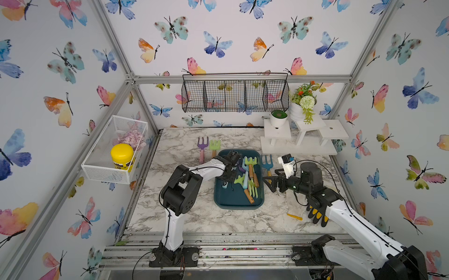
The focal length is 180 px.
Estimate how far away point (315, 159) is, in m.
1.09
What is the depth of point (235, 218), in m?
0.86
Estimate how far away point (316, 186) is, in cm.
60.7
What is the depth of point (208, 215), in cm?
87.4
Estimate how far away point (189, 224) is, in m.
0.85
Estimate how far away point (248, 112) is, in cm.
119.1
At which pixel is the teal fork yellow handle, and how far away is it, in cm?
(269, 166), 105.5 cm
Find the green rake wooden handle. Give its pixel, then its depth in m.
(249, 161), 1.046 m
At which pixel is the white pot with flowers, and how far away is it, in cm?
(303, 104), 83.2 cm
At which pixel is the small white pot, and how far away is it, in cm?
(278, 118), 95.7 cm
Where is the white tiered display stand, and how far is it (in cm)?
(314, 137), 119.5 cm
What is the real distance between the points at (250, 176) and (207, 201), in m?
0.27
